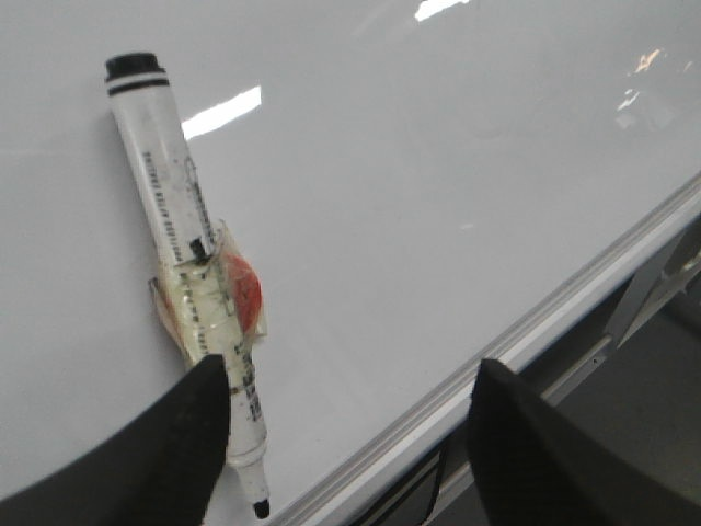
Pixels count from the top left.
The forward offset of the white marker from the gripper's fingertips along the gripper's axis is 1.5 inches.
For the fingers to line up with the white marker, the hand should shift 1.7 inches to the left.
